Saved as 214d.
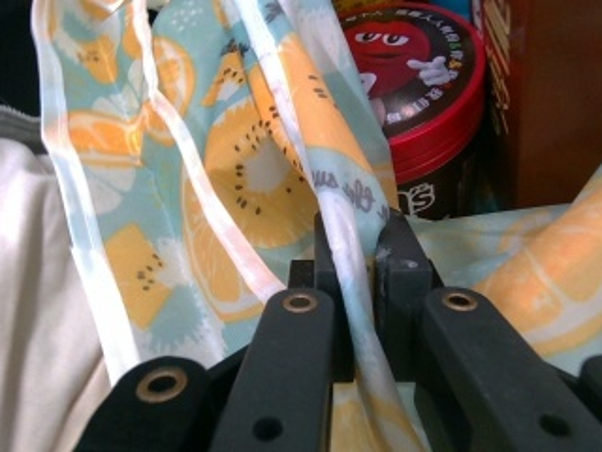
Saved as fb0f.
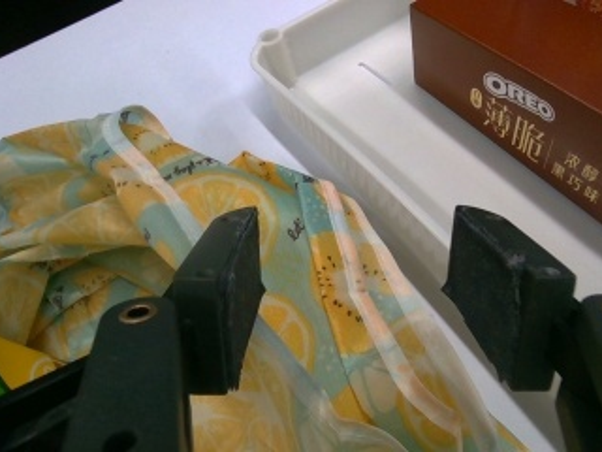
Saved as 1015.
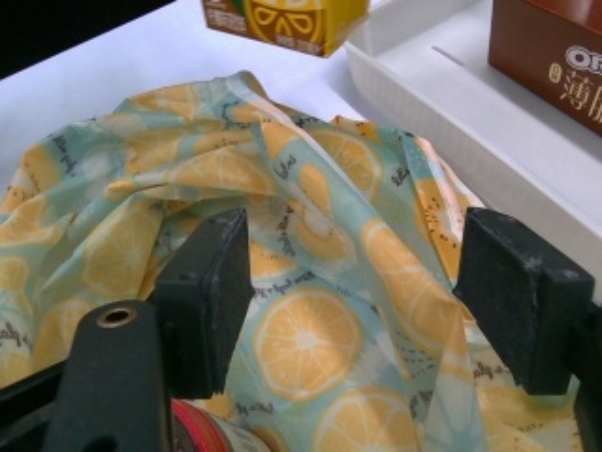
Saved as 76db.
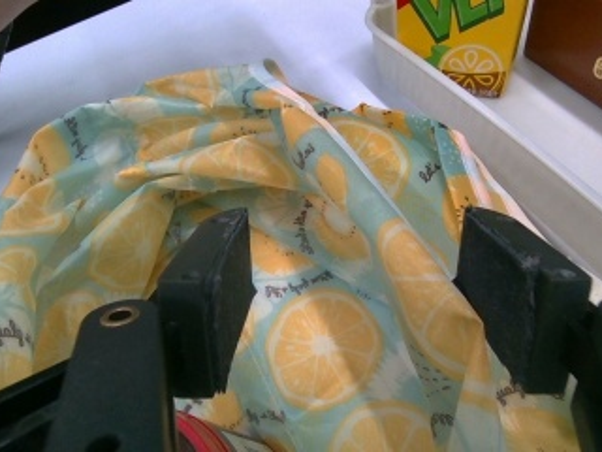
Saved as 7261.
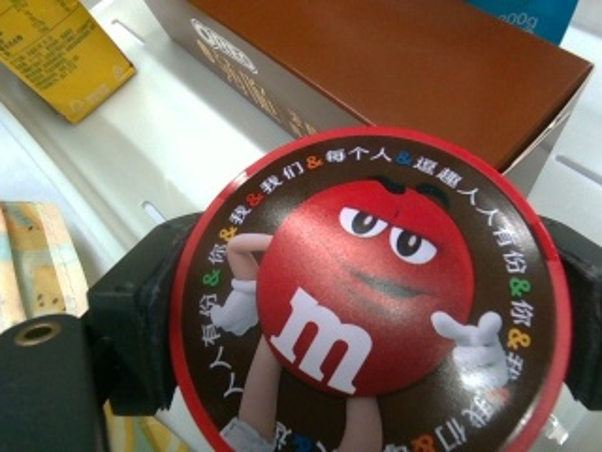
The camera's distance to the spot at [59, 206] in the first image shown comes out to 8.9in.
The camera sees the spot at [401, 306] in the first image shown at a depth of 3.0in.
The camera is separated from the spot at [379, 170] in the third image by 7.4in.
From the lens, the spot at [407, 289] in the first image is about 2.9in away.
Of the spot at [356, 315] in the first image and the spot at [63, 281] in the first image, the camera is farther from the spot at [63, 281] in the first image.
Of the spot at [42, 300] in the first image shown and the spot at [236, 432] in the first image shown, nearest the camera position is the spot at [236, 432] in the first image shown.
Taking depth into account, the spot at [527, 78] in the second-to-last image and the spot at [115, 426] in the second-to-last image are 10.8in apart.
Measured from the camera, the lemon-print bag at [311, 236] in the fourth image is 8.2in away.
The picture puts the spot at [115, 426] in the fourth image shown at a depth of 2.0in.
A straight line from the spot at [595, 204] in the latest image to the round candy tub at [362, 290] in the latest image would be 4.6in long.
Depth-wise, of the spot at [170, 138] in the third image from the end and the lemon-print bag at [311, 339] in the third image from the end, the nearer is the lemon-print bag at [311, 339] in the third image from the end.
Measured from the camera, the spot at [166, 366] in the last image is 3.0in away.
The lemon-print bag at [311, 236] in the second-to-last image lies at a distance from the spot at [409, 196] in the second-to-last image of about 2.3in.
